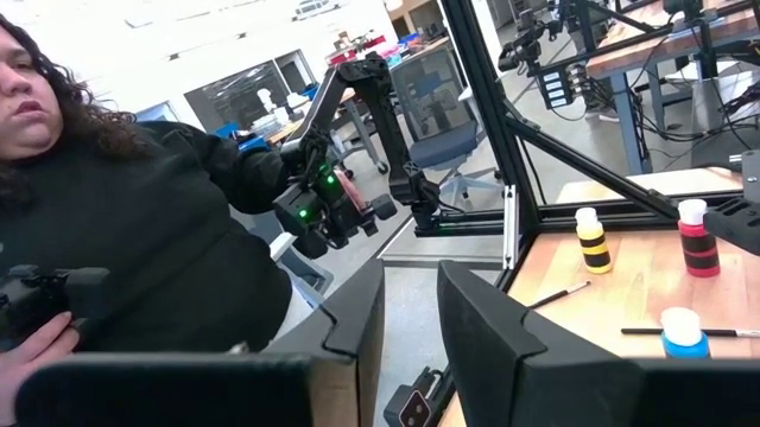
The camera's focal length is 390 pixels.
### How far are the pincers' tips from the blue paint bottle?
About 361 mm.

